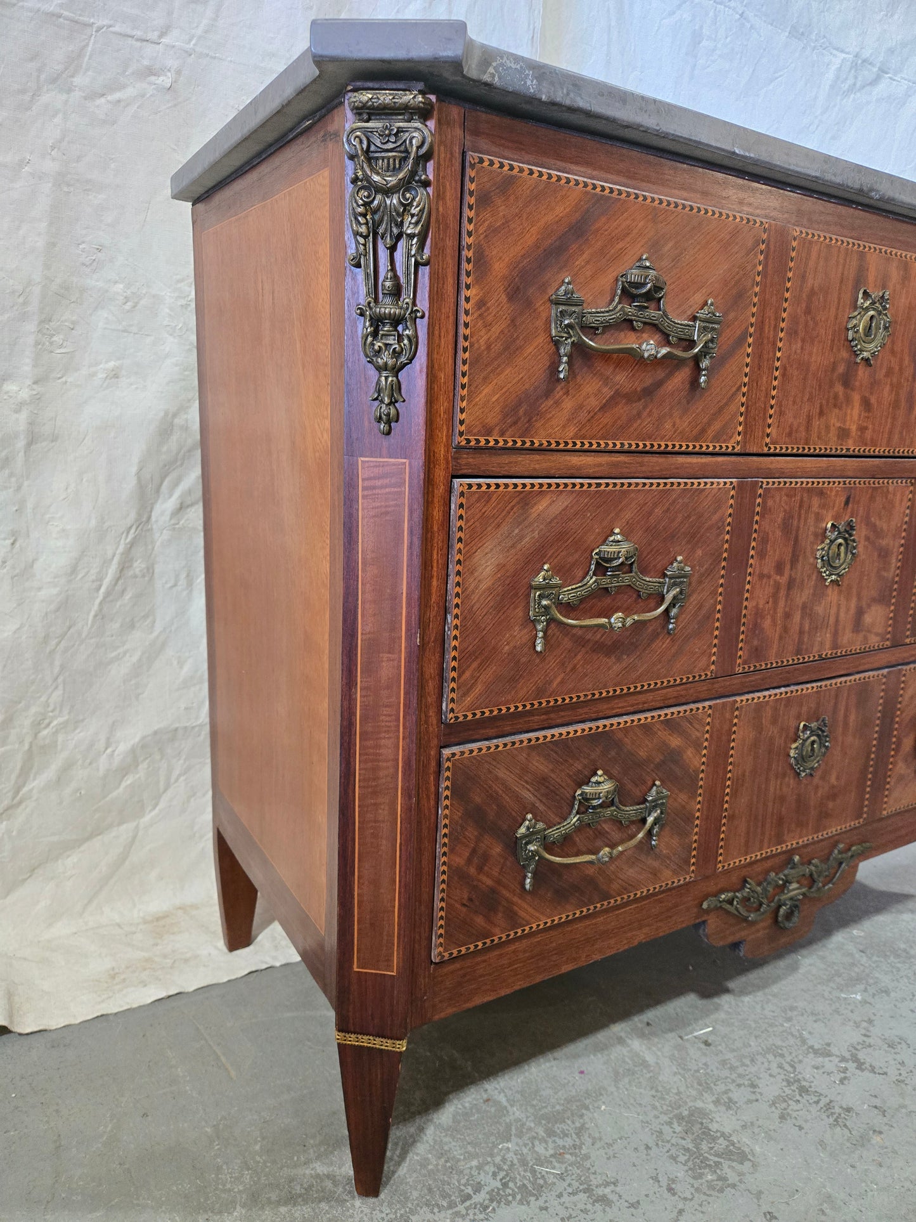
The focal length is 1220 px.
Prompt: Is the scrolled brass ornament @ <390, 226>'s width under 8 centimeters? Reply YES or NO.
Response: YES

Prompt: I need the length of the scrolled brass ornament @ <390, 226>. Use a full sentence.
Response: In real life, the scrolled brass ornament @ <390, 226> is about 24.0 centimeters long.

